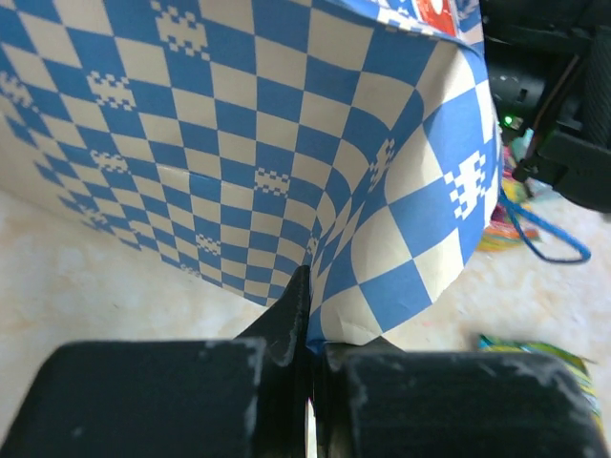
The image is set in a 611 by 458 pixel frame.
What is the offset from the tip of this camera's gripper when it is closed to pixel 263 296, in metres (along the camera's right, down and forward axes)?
(-0.028, 0.020, 0.069)

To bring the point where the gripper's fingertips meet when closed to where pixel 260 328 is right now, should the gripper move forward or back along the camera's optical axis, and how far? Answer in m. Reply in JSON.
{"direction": "back", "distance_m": 0.062}

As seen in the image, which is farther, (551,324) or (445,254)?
(551,324)

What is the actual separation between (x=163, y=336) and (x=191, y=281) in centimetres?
3.7

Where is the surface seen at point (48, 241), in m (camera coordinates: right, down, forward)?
(-0.153, 0.007, 0.216)

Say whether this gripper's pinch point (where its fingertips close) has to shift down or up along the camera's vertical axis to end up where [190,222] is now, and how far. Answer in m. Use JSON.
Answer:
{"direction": "up", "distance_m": 0.023}

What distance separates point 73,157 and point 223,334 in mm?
133

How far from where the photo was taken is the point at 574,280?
41.7cm

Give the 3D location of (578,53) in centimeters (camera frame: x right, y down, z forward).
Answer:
(12.0, -7.9, 16.5)

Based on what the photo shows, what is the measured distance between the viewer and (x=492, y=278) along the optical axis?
362 millimetres

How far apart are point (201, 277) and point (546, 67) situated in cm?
21.9

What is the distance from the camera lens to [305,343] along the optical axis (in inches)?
3.17

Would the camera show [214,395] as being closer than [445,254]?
Yes

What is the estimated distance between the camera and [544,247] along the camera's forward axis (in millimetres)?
414

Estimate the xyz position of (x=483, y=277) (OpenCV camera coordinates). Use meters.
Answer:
(0.167, 0.046, 0.358)

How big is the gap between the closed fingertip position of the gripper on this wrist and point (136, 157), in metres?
0.09

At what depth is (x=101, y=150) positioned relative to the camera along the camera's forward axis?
0.539ft

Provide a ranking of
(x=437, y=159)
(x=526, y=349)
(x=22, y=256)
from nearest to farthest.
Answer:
1. (x=437, y=159)
2. (x=22, y=256)
3. (x=526, y=349)

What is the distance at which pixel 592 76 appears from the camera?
161 mm

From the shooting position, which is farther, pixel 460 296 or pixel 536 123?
pixel 460 296

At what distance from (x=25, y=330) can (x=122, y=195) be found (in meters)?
0.09

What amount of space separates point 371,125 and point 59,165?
0.16 metres

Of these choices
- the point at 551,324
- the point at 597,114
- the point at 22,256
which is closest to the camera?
the point at 597,114

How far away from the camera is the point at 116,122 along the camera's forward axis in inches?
5.90

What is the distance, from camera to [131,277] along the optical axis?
8.98 inches

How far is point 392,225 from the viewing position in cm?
7.7
